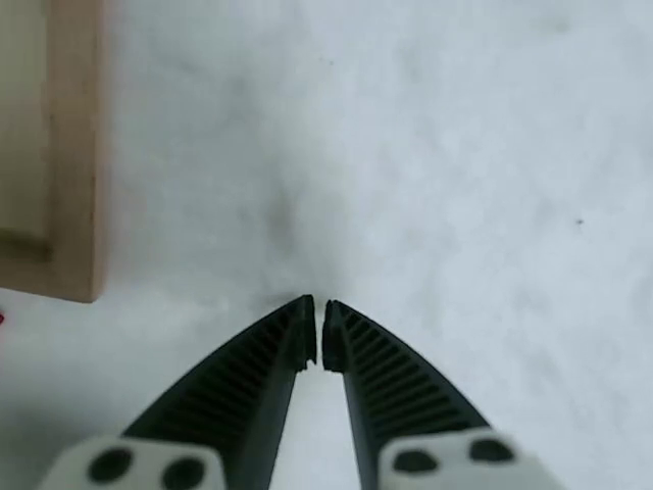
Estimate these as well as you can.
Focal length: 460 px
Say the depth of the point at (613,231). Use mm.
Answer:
Its depth is about 119 mm.
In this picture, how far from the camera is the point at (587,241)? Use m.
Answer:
That's 0.120 m.
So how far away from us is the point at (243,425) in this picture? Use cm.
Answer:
It's 8.5 cm away.
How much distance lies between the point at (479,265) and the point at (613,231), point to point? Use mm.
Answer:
Somewhere around 35 mm.
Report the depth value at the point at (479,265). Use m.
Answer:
Maybe 0.122 m.
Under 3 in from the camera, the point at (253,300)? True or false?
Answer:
False.
